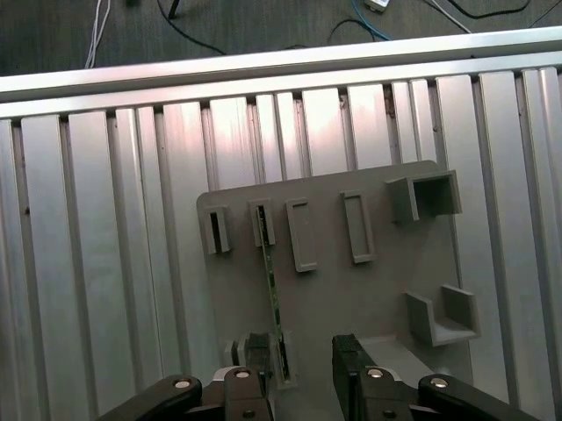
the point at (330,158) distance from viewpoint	0.298 m
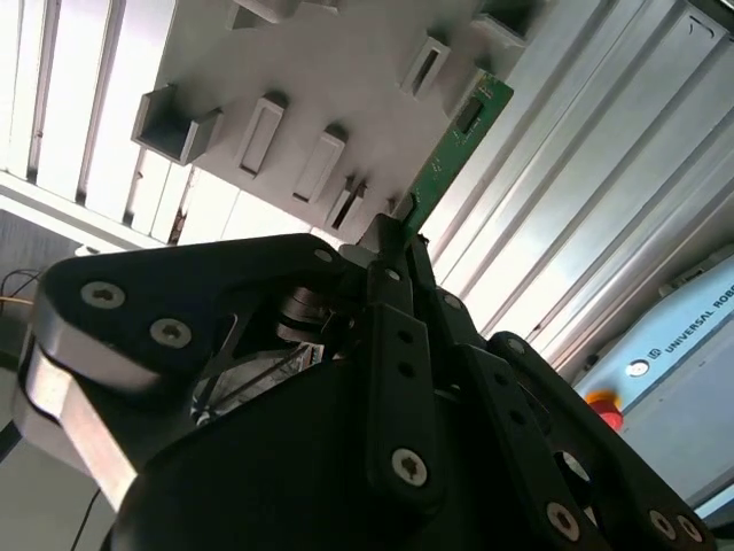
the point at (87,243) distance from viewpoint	0.388 m
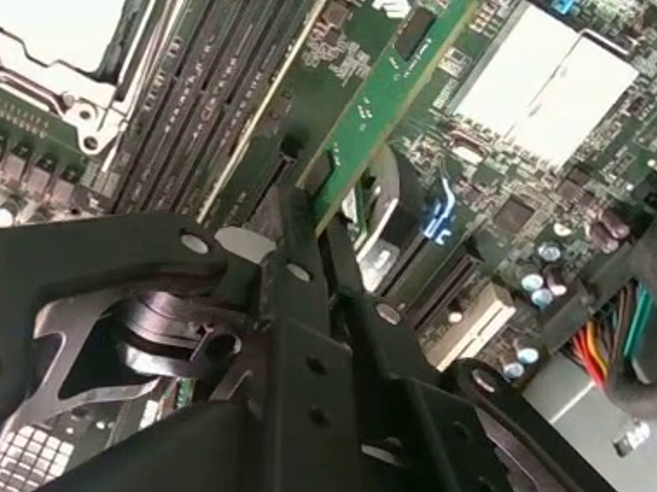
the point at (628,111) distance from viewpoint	0.251 m
